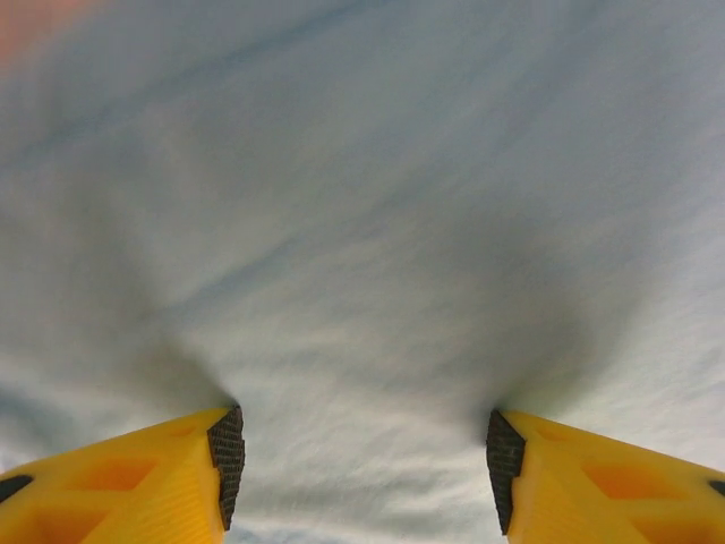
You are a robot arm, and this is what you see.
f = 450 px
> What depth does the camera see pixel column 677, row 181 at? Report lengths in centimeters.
6.3 cm
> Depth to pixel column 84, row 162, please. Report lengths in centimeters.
6.3 cm
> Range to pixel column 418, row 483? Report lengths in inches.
4.4 in
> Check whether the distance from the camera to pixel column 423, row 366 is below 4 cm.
No
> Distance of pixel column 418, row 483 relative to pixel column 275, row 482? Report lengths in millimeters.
36 mm
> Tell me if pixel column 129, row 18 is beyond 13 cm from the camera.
No
